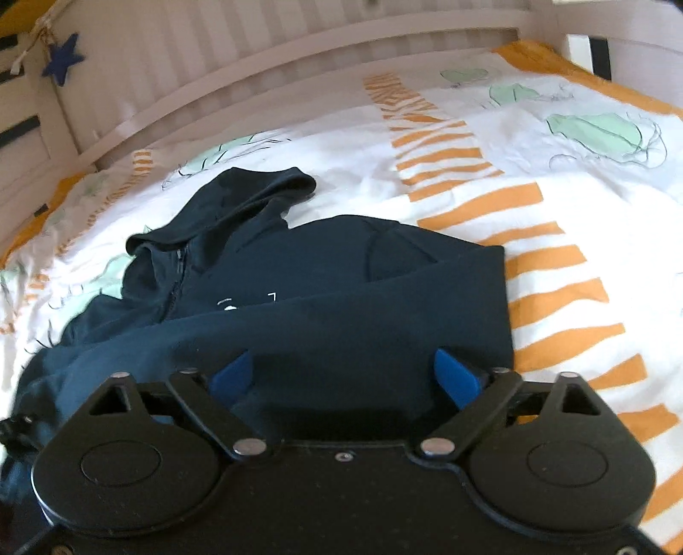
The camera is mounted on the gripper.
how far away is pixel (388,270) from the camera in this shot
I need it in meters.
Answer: The depth is 0.173 meters.
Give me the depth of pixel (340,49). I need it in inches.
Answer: 30.8 inches, roughly.
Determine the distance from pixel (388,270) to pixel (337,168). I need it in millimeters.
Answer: Somewhere around 225 millimeters.
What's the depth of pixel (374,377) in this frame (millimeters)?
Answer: It's about 120 millimeters away.
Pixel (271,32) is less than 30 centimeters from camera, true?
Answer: no
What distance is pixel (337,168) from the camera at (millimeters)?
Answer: The camera is 356 millimeters from pixel (337,168).
